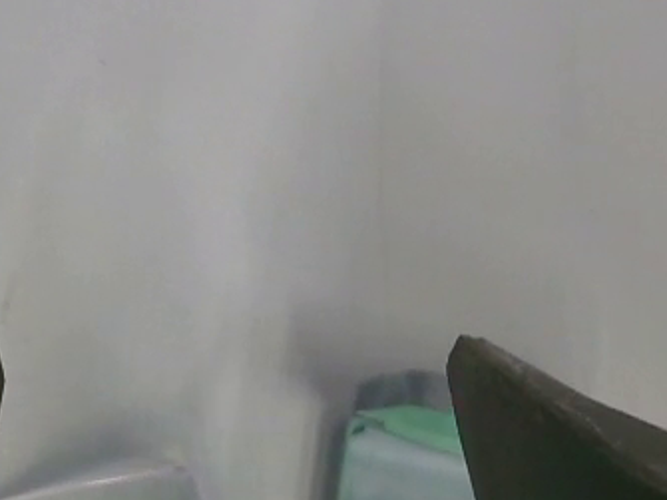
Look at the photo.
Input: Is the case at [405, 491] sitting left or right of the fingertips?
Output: Right.
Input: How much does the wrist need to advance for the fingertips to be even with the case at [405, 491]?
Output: Approx. 7.5 centimetres.
